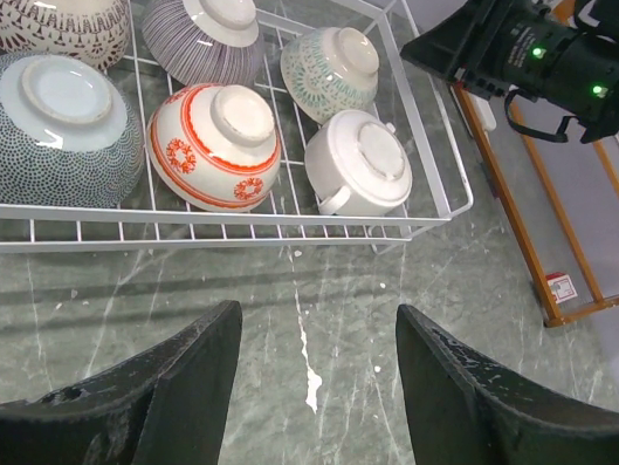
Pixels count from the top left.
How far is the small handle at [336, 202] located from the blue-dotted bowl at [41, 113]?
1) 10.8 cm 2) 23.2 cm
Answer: 2)
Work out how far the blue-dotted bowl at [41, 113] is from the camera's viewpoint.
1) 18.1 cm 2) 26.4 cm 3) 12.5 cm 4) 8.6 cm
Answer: 2)
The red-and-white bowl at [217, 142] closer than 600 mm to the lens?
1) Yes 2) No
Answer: 1)
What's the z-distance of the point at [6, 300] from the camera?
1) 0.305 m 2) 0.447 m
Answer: 1)
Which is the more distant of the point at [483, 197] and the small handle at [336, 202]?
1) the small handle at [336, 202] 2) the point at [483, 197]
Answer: 2)
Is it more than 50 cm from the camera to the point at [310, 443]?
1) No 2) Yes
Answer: 1)
